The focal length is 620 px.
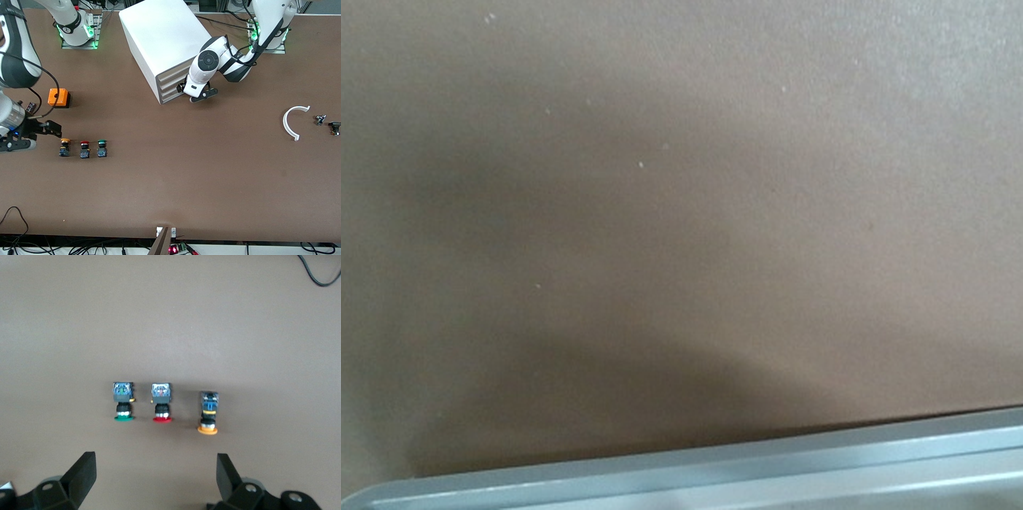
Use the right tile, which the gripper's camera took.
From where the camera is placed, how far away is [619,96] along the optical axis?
0.564ft

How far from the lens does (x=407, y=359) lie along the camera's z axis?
204 millimetres

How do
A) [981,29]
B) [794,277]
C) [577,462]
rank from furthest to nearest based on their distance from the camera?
[577,462] > [794,277] > [981,29]

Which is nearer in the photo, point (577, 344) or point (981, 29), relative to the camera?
point (981, 29)

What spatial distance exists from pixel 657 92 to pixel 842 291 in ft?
0.257

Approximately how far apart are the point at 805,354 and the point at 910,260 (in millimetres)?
44

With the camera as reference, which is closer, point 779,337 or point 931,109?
point 931,109

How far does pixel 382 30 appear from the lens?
0.173m

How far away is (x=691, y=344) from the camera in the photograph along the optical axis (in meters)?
0.193

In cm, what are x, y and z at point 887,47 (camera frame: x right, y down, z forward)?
(5.4, -5.4, 16.1)

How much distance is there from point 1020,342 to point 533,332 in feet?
0.502

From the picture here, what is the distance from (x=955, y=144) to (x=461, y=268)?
5.82 inches

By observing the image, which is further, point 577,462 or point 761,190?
point 577,462

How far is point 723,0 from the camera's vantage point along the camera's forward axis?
0.532 feet

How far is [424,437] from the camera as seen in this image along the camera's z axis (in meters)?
0.214

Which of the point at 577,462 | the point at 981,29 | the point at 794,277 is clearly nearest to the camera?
the point at 981,29

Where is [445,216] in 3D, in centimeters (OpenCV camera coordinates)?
(-6.8, -1.1, 18.8)

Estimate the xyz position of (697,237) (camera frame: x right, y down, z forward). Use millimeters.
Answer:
(5, -5, 182)

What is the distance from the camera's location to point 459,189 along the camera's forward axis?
0.606 feet

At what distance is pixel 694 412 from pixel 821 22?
0.123 meters

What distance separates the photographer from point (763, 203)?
6.98 inches

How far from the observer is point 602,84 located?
0.172 meters

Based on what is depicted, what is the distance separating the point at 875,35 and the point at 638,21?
6.2 cm
